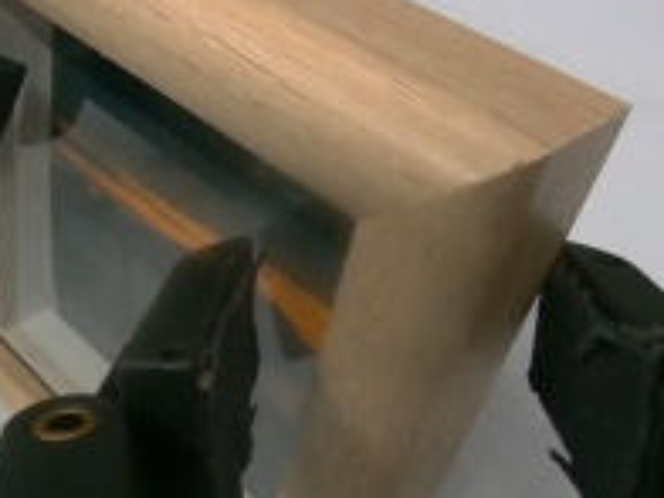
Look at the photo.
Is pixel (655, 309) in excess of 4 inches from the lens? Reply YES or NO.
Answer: NO
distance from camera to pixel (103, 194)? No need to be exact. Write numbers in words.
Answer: Five inches
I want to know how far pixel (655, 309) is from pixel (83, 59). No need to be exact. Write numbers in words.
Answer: Four inches
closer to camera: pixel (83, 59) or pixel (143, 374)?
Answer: Pixel (143, 374)
